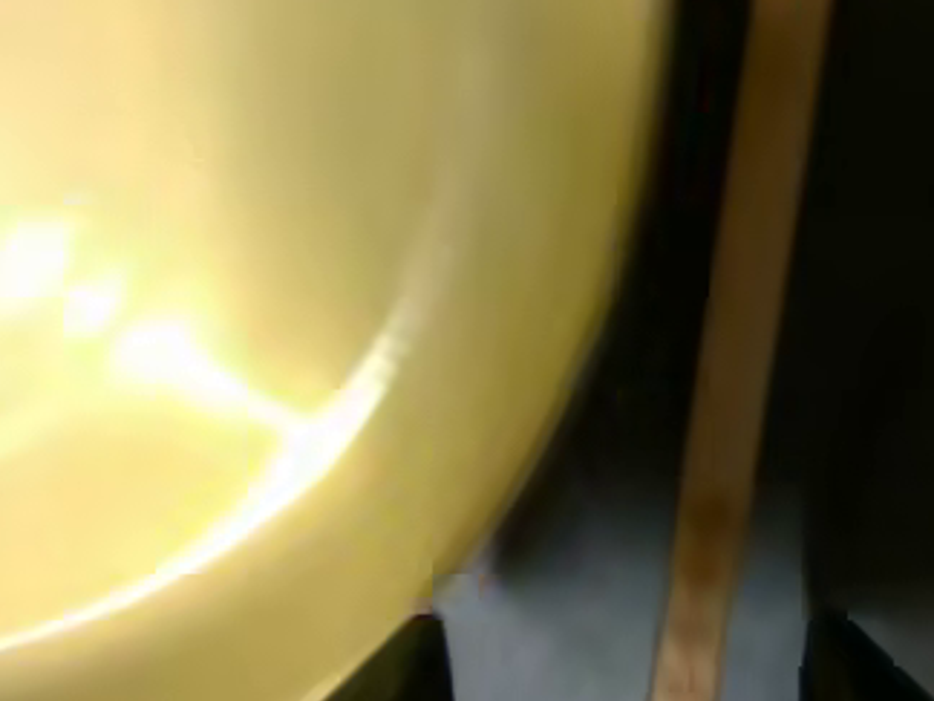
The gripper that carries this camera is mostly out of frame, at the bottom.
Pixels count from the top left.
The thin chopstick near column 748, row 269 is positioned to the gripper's right.
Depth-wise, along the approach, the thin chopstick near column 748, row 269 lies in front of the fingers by 0.016 m.
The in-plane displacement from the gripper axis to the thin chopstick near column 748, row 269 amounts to 0.014 m right and 0.040 m up.
